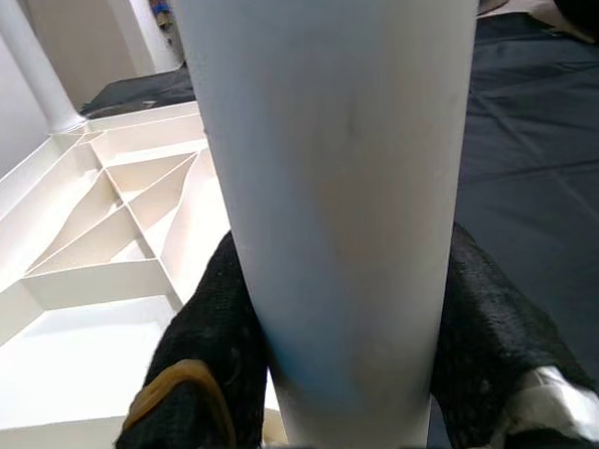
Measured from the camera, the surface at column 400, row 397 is 2.7 in away.
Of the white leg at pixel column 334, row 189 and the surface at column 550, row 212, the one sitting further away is the surface at column 550, row 212.
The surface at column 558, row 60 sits 21.7 in from the camera.
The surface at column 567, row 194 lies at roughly 12.5 in from the camera.
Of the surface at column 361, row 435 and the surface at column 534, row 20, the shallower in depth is the surface at column 361, row 435.
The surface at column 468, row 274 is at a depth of 2.5 in.
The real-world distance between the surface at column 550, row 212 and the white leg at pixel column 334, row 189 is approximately 12.3 in.
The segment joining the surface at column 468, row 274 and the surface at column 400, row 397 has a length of 0.9 in.
